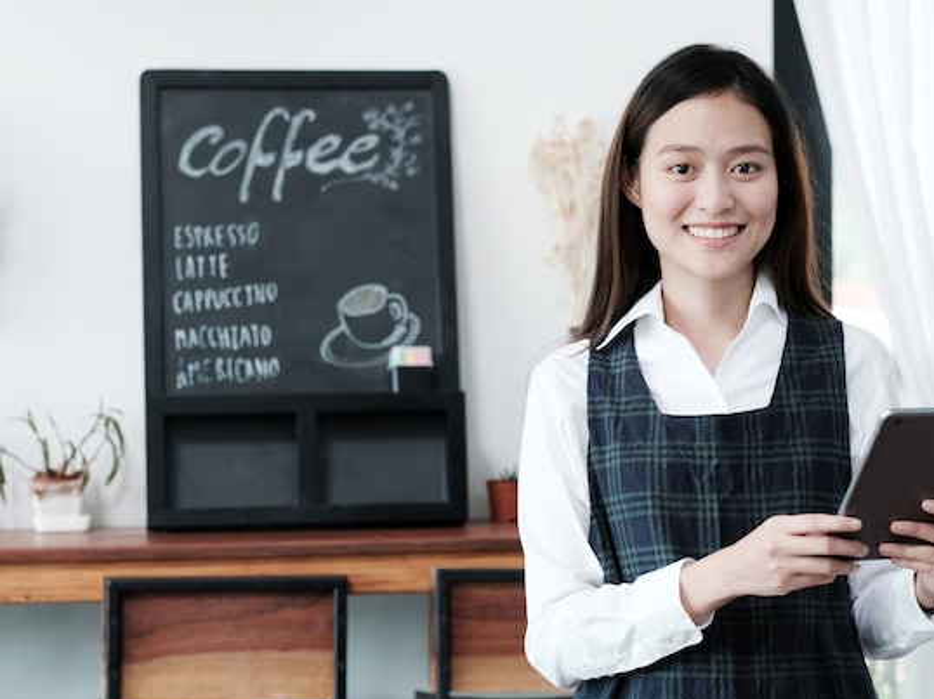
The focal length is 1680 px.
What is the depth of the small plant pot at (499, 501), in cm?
355.9
